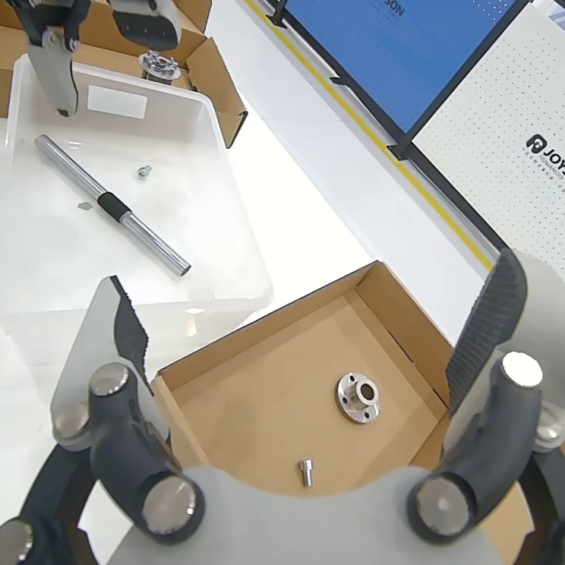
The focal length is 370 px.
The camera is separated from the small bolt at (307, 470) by 31.3 centimeters.
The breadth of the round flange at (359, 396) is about 4.6 centimeters.
